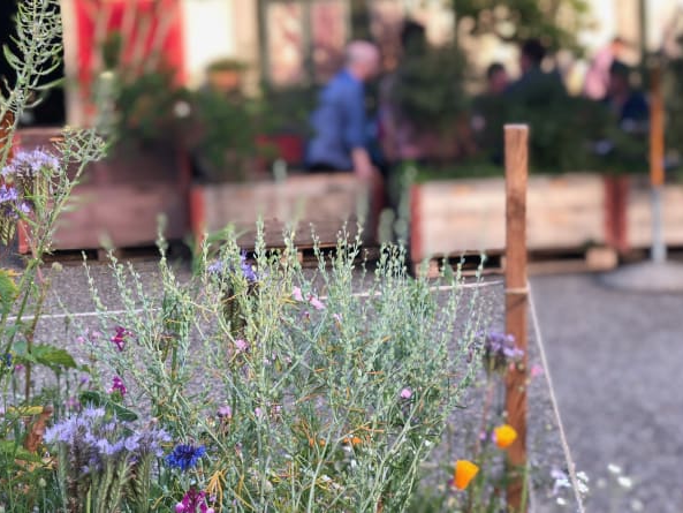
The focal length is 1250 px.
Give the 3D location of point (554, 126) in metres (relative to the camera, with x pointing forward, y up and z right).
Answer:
(8.47, 0.88, 1.44)

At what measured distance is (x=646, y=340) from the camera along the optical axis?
6.49 metres

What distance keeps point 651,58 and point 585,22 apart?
1188 mm

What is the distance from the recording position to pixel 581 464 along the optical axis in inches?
172

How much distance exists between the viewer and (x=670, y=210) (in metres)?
8.72

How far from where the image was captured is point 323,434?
2.13 meters

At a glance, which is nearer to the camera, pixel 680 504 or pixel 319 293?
pixel 319 293

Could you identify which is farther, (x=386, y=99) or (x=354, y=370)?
(x=386, y=99)

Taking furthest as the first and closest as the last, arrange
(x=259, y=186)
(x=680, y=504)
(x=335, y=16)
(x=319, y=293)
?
1. (x=335, y=16)
2. (x=259, y=186)
3. (x=680, y=504)
4. (x=319, y=293)

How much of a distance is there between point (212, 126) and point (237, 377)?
20.4ft

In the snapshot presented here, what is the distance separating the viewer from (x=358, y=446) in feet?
6.70

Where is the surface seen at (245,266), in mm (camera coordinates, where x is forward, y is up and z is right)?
(2090, -17, -160)

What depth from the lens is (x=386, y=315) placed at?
6.62 feet

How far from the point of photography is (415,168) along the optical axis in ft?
26.9

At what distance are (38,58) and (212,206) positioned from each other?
6123 millimetres

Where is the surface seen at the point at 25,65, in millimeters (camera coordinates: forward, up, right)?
(1951, 299, -494)

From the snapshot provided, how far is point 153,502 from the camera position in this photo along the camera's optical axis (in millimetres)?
2020

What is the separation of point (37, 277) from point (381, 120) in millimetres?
6520

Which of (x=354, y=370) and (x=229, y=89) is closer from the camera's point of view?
(x=354, y=370)

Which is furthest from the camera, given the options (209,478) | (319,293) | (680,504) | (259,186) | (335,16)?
(335,16)

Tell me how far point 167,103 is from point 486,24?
8.61 ft

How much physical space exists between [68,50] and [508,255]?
8.01 meters

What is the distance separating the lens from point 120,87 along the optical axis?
7925mm
